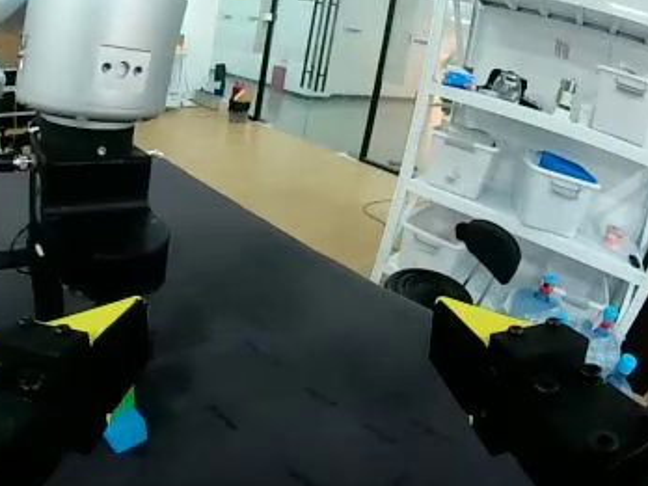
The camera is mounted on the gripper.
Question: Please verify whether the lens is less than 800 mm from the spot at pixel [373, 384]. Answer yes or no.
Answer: yes

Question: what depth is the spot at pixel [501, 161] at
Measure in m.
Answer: roughly 1.701 m

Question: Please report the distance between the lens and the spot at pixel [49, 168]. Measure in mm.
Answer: roughly 168 mm

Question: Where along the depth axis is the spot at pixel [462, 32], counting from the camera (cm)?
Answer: roughly 153.8 cm

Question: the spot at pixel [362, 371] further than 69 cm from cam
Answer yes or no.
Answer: no

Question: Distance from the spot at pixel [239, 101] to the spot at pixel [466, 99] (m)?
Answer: roughly 3.320 m

